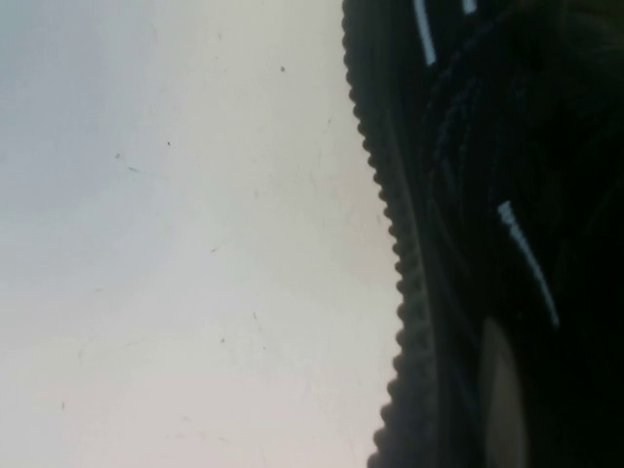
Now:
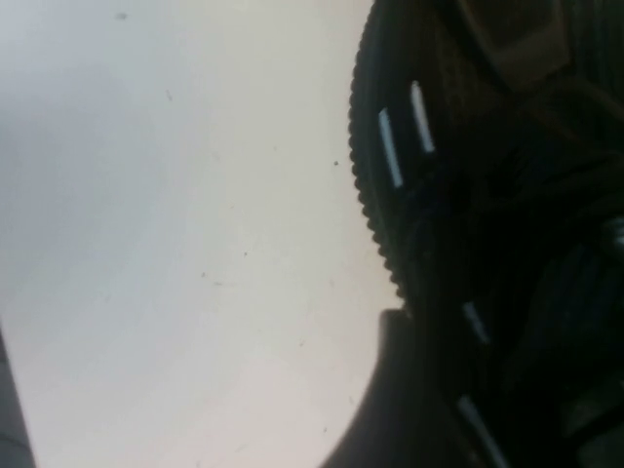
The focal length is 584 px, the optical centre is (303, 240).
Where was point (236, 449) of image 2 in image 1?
[126, 342]
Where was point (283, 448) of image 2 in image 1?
[176, 349]
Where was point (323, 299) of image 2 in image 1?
[248, 206]
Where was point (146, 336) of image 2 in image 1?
[45, 206]
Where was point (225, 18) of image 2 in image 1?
out of view
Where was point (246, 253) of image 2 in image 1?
[173, 140]
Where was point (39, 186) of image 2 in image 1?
out of view
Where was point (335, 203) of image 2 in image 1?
[280, 108]
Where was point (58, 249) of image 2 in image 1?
out of view
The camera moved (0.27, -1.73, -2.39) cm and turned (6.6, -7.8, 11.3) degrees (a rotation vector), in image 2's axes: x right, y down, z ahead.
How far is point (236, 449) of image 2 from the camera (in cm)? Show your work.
In image 1: (126, 342)
Lens distortion: small
With the camera's turn undone = (126, 342) rotated by (-6.6, 7.8, -11.3) degrees = (235, 434)
Disparity in y = 434 - 449 = -15 px
Pixels from centre = 434 - 240 = 194 px
Depth = (focal length * move down - pixels from centre * move ahead) / disparity = (584 * (-1.73) - 194 * (-2.39)) / (-15) = (-1010.32 - (-463.66)) / (-15) = -546.66 / (-15) = 36.4 cm
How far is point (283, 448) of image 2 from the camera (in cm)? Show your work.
In image 1: (176, 349)
Lens distortion: small
With the camera's turn undone = (176, 349) rotated by (-6.6, 7.8, -11.3) degrees = (285, 433)
Disparity in y = 433 - 448 = -15 px
Pixels from centre = 433 - 240 = 193 px
Depth = (focal length * move down - pixels from centre * move ahead) / disparity = (584 * (-1.73) - 193 * (-2.39)) / (-15) = (-1010.32 - (-461.27)) / (-15) = -549.05 / (-15) = 36.6 cm
